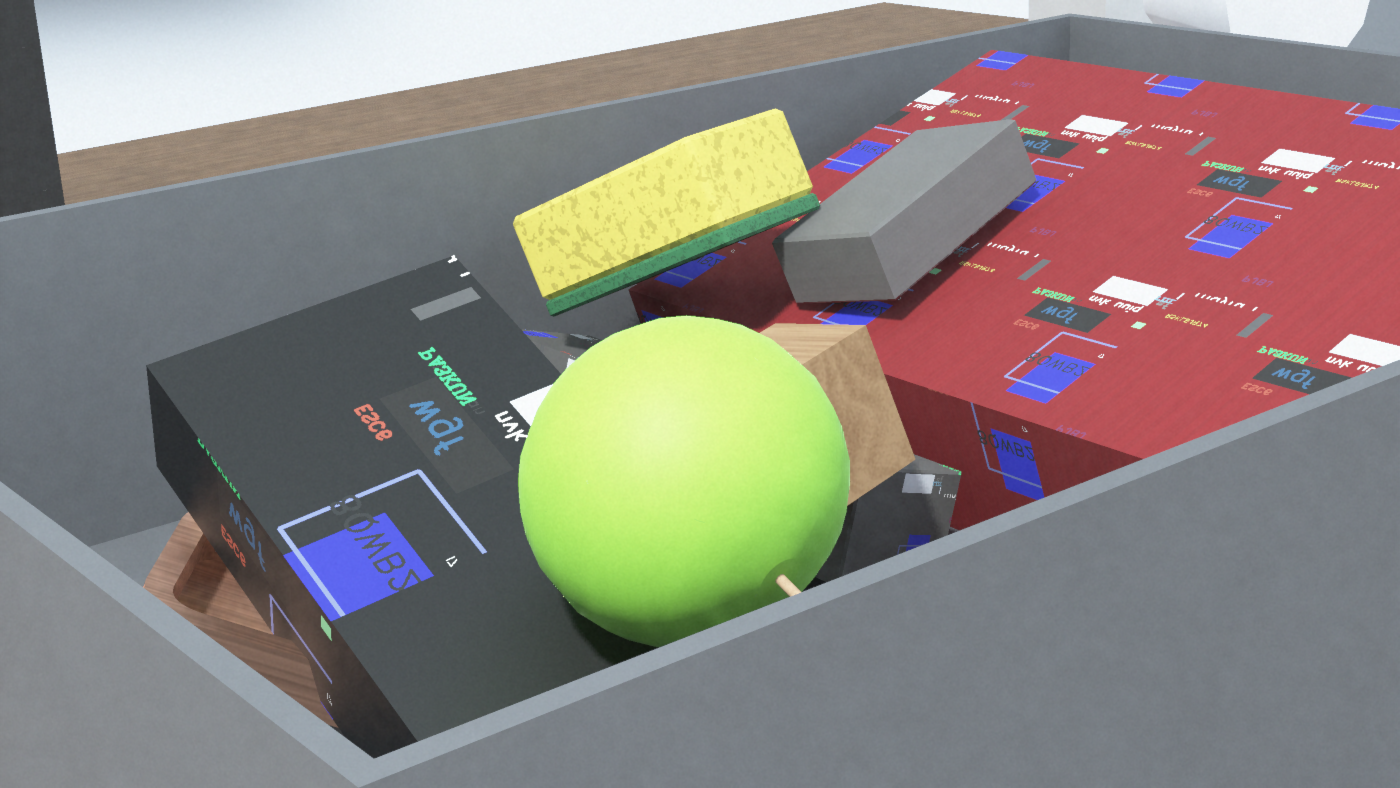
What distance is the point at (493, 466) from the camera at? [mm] 510 mm.
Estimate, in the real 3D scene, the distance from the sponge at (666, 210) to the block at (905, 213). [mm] 80 mm.
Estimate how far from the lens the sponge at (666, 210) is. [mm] 671 mm.
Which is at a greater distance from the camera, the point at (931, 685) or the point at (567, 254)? The point at (567, 254).
